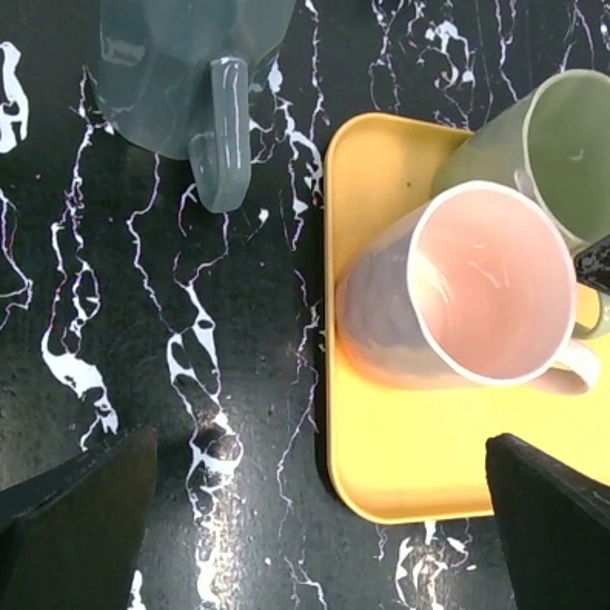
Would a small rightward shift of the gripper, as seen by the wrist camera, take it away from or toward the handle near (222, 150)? Away from.
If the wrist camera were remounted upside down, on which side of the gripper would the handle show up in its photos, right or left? Right.
